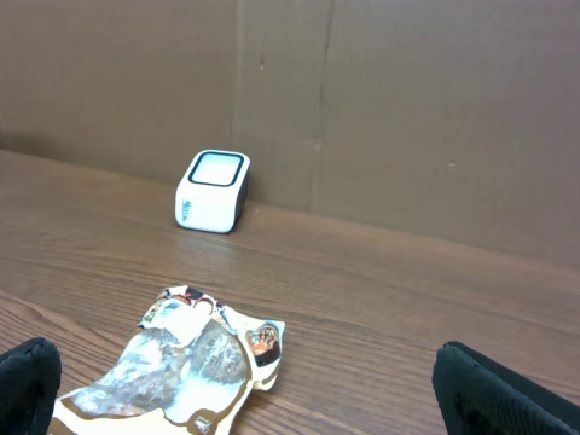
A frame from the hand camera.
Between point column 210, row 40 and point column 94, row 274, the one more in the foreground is point column 94, row 274.
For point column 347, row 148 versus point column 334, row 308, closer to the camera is point column 334, row 308.
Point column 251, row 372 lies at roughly 12.1 inches from the camera.
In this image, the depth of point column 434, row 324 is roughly 16.6 inches.
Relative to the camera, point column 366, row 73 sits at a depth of 22.0 inches.
